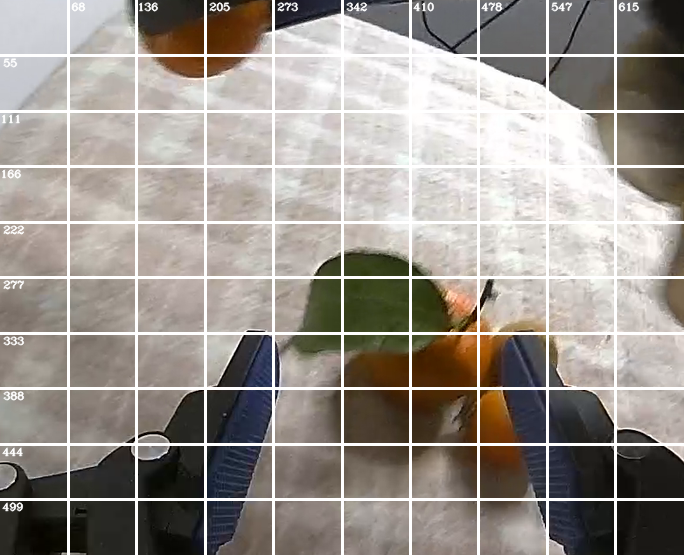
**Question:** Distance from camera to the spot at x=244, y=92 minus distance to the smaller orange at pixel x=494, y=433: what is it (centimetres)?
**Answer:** Roughly 8.4 cm

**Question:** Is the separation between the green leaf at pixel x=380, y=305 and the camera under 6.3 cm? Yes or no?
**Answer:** No

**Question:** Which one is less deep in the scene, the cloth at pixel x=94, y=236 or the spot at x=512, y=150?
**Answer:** The cloth at pixel x=94, y=236

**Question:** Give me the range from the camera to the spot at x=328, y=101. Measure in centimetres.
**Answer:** Roughly 24.9 cm

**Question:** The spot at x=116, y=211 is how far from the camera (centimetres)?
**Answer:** Roughly 17.5 cm

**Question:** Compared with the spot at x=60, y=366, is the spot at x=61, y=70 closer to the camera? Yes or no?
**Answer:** No

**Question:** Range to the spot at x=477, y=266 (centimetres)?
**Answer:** Roughly 21.0 cm

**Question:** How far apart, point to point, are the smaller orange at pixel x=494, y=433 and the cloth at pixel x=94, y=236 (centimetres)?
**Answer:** Roughly 14.1 cm

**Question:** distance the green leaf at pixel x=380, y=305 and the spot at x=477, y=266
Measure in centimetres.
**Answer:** Roughly 8.8 cm

